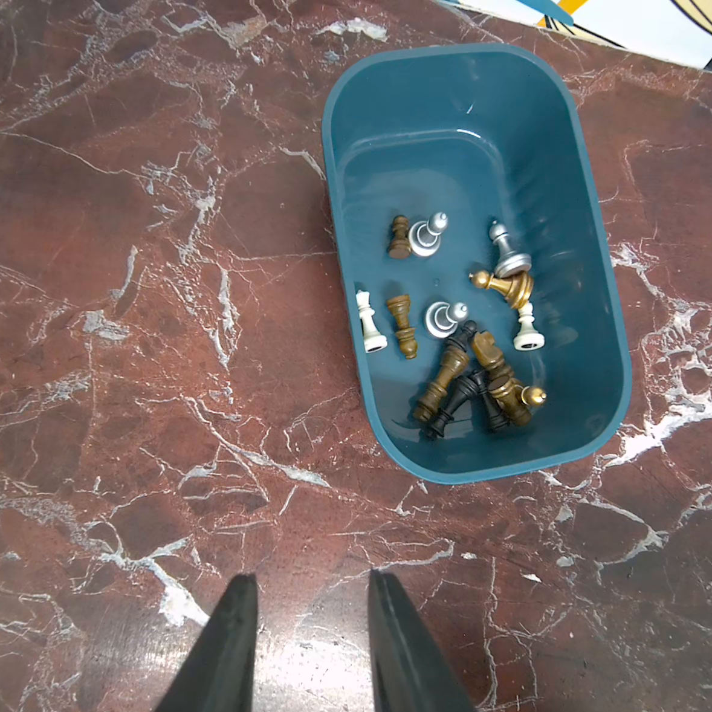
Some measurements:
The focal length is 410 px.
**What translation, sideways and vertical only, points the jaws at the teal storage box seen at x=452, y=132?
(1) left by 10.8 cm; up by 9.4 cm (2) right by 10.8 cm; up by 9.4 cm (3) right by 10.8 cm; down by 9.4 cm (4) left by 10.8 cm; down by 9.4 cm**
2

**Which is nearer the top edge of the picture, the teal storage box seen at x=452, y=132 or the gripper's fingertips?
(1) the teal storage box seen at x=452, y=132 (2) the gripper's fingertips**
1

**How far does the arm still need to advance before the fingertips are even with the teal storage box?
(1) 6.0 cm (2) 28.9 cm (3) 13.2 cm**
2

